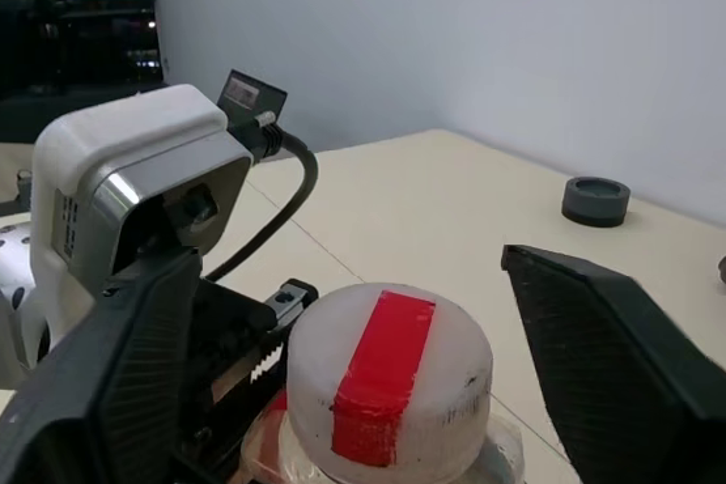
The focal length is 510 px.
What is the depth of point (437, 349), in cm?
9.0
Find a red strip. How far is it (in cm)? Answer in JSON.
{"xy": [378, 382], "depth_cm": 8.4}
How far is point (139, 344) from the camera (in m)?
0.068
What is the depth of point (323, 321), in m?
0.100
